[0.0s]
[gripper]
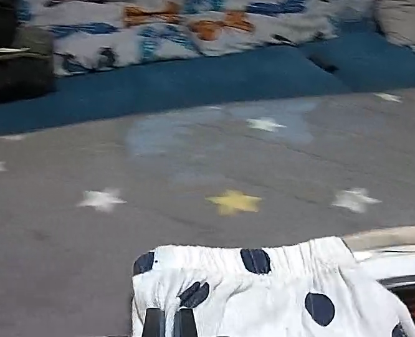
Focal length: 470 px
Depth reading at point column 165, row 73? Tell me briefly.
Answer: 1430mm, roughly.
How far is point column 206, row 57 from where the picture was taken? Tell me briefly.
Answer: Looks like 1552mm.
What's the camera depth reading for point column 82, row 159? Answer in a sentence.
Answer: I'd say 328mm.
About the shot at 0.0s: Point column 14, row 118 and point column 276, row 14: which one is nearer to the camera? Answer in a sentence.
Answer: It looks like point column 14, row 118 is nearer.
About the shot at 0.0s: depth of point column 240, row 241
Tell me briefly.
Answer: Looks like 245mm.
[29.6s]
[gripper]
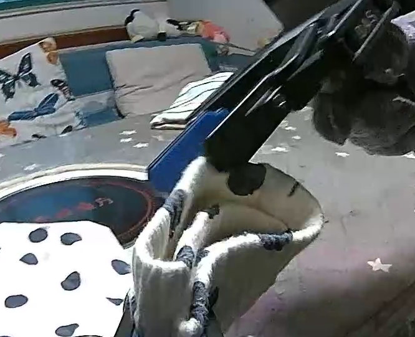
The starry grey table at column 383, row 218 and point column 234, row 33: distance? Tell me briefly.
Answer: ~2684mm
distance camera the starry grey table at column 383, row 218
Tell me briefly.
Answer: 483mm from the camera.
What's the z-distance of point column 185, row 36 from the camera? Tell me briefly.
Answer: Approximately 2806mm.
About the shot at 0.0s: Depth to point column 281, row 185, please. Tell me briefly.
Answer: Approximately 290mm.
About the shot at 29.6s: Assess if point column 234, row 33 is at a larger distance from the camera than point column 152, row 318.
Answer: yes
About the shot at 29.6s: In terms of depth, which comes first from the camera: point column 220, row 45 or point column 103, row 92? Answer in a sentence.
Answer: Point column 103, row 92 is in front.
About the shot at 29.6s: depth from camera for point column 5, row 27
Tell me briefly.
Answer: 2611mm or so.
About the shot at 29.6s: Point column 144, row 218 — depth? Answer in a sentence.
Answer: It's roughly 510mm from the lens.
